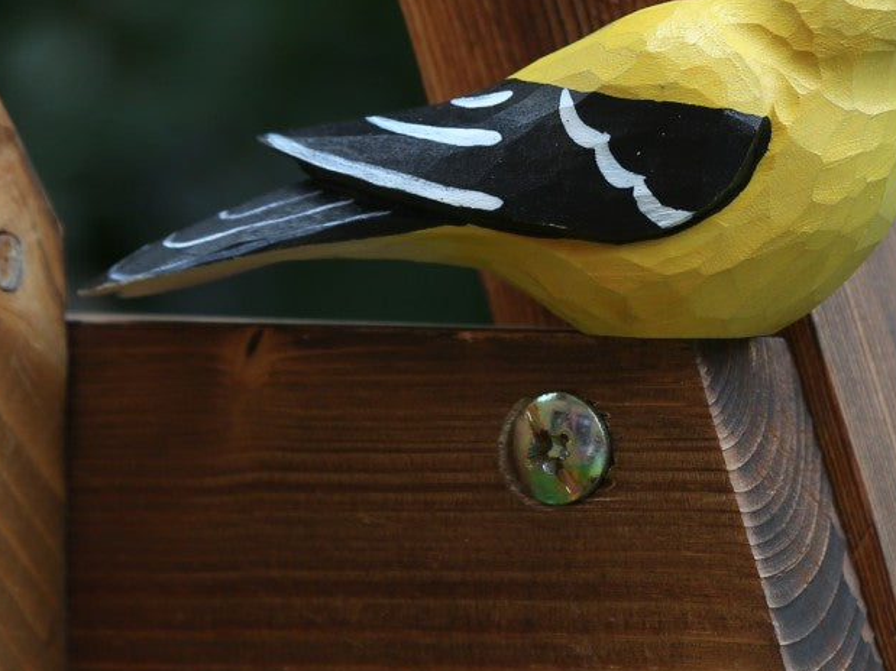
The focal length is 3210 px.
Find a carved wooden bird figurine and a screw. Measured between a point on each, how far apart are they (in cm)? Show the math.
Carved wooden bird figurine: pixel (644, 148), depth ≈ 43.4 cm
Screw: pixel (556, 447), depth ≈ 44.8 cm
Offset in the image plane ≈ 4.4 cm
Depth offset = 44.8 - 43.4 = 1.4 cm
Total distance = √(offset in the image plane² + depth offset²) = √(4.4² + 1.4²) = 4.6 cm
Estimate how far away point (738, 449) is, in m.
0.442
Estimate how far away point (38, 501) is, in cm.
47.7
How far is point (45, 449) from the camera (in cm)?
47.9
